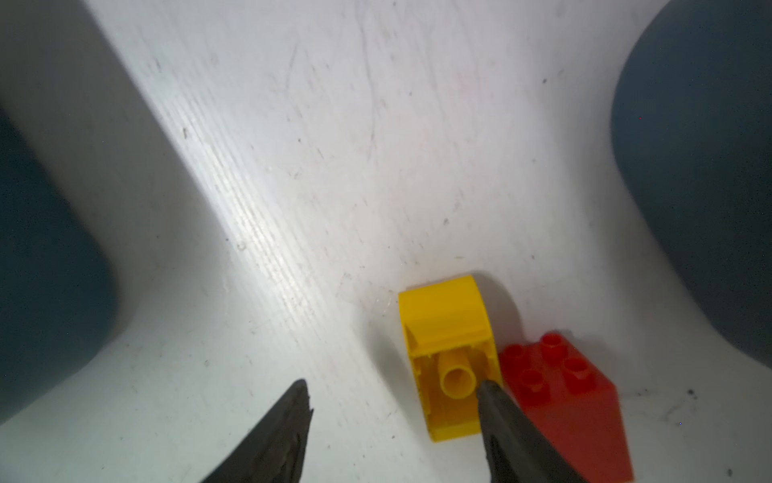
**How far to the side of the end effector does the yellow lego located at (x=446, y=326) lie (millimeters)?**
Right by 22 millimeters

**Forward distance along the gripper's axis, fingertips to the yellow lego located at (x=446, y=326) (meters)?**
0.014 meters

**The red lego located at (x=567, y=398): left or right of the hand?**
Right

